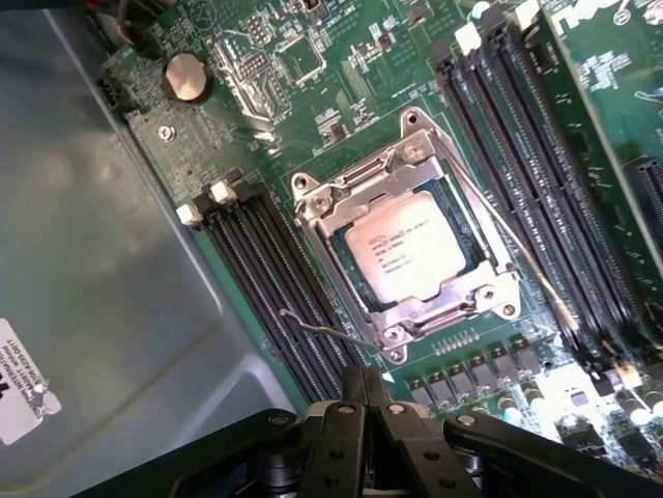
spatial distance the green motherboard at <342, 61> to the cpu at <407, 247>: 0.084 m
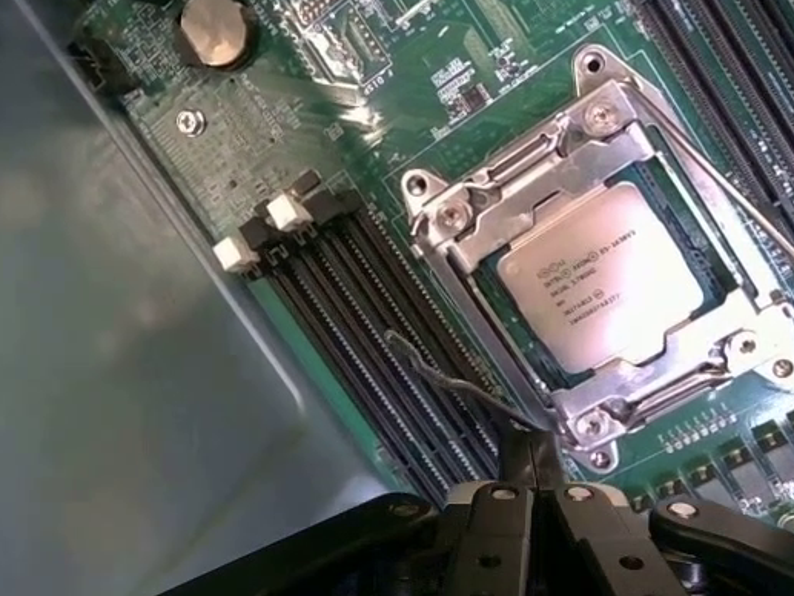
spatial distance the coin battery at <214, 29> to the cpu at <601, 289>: 0.126 m
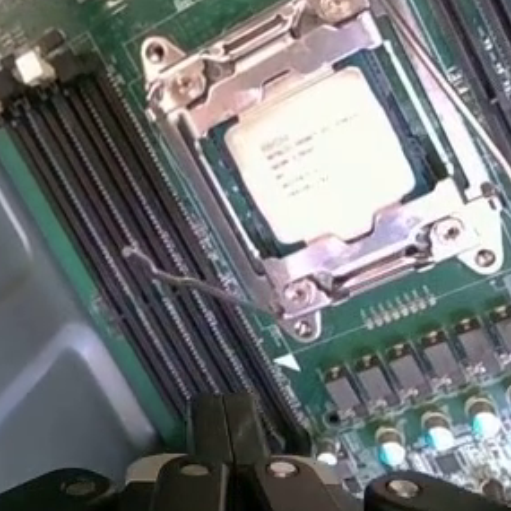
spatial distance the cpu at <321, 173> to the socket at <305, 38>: 0.037 m
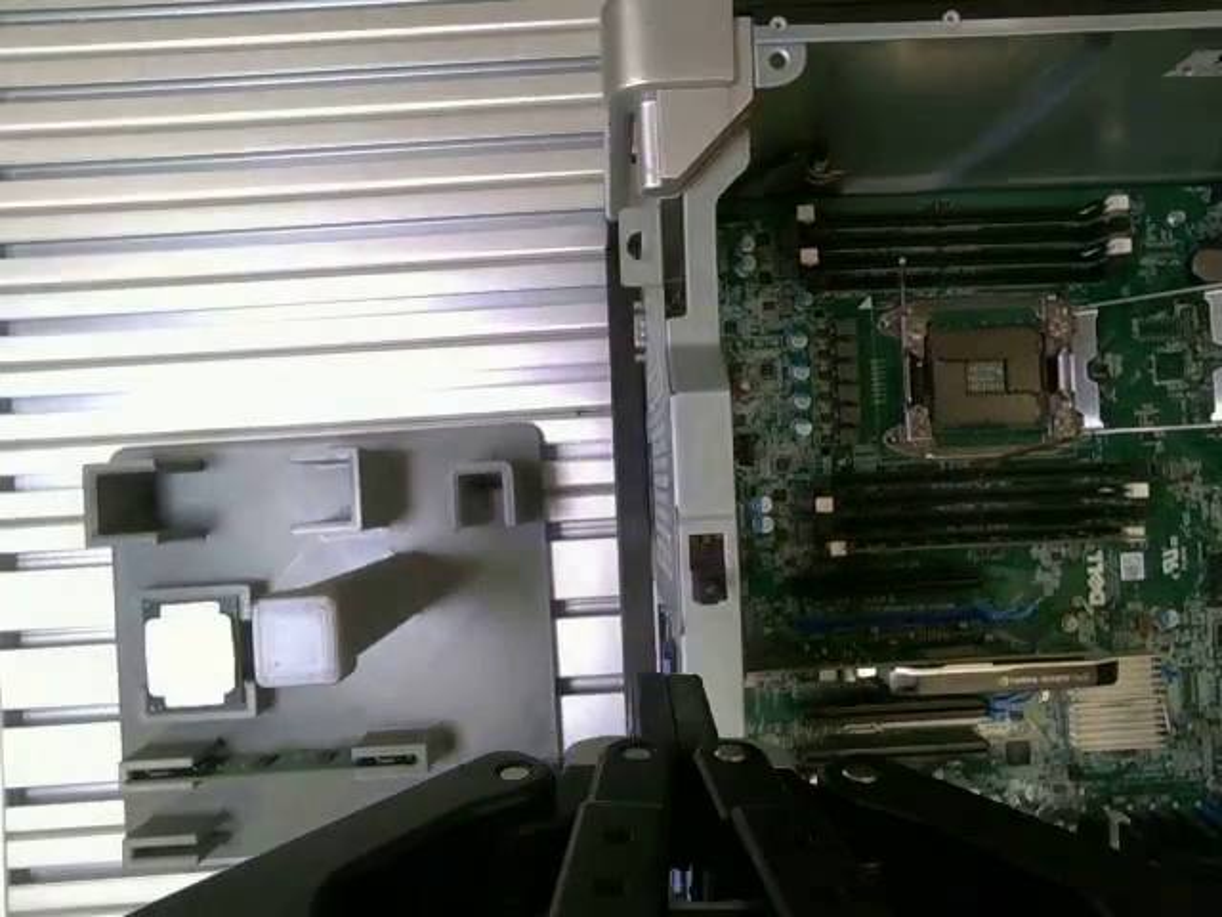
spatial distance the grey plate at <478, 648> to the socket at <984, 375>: 0.280 m
